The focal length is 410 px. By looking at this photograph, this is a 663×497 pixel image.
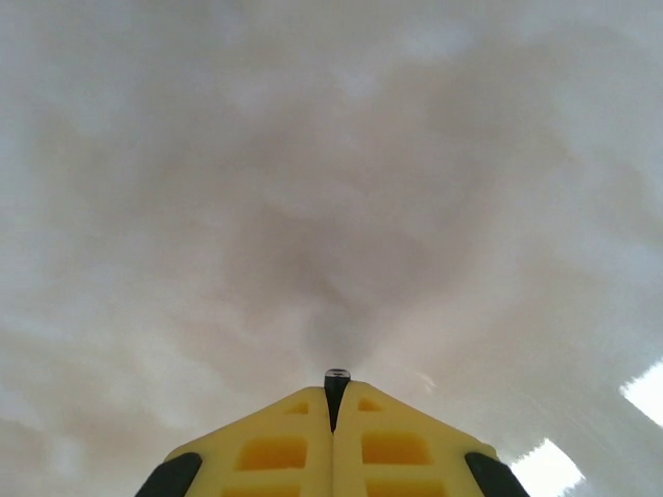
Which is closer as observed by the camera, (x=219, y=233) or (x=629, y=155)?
(x=629, y=155)

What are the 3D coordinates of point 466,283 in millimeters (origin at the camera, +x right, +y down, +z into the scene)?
(35, 9, 107)

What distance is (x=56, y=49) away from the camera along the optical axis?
0.122 meters

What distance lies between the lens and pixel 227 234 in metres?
0.119

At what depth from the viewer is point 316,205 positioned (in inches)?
4.41

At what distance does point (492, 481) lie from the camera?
5.6 centimetres

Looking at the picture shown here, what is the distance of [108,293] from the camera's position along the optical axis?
0.130m

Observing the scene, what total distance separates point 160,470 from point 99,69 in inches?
4.44

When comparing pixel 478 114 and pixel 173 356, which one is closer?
pixel 478 114

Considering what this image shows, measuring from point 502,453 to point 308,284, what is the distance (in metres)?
0.071

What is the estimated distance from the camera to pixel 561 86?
0.316 ft

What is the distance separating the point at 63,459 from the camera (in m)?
0.143

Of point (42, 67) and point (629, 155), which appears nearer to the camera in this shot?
point (629, 155)

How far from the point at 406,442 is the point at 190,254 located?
0.081 m

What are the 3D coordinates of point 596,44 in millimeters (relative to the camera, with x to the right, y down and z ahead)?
(61, -47, 94)

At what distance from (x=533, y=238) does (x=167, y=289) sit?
10.4 centimetres

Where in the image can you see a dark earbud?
[336, 381]

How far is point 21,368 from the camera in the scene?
0.141 m
